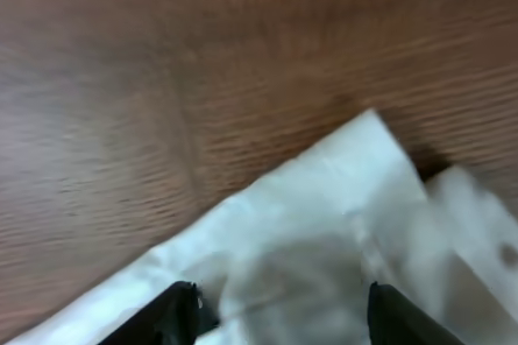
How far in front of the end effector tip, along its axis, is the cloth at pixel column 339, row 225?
2.1 cm forward.

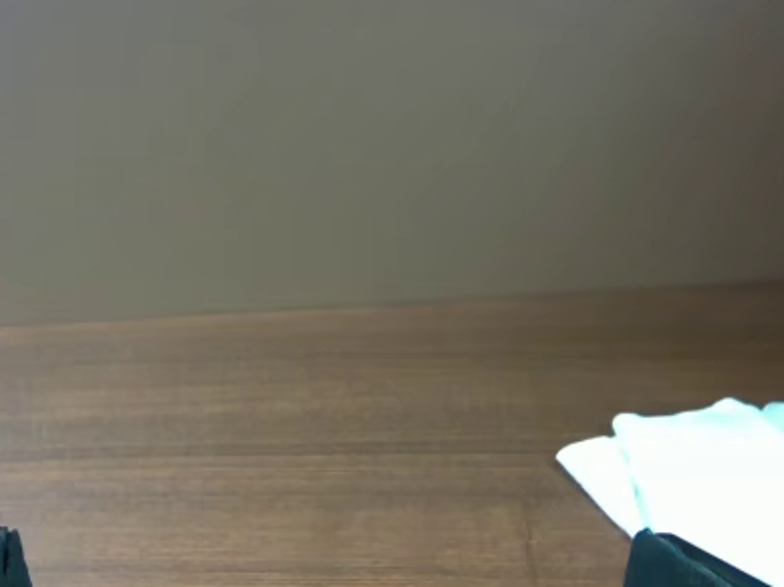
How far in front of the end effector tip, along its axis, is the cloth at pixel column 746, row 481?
22.1 cm forward.

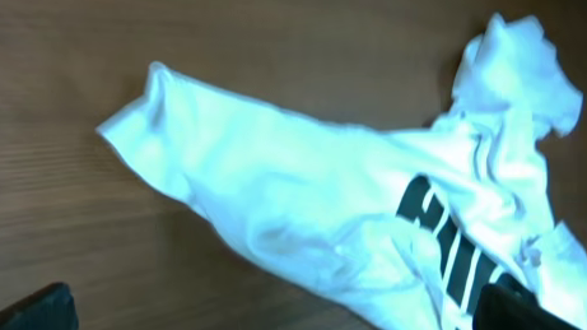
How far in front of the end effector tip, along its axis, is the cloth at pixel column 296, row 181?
15.8 cm forward.

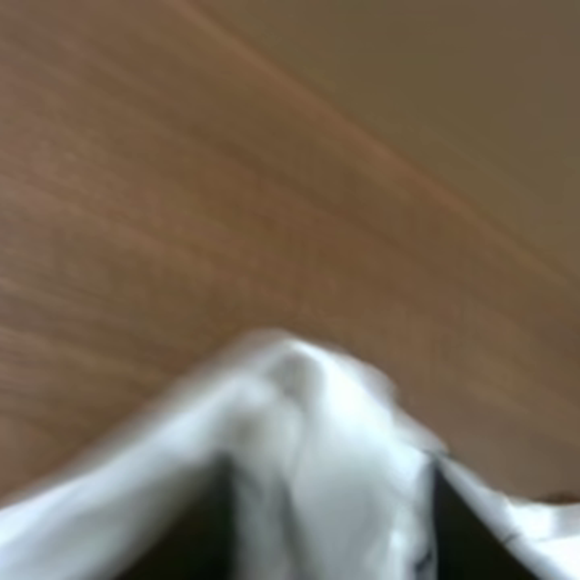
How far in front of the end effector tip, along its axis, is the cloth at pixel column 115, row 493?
8.2 cm forward.

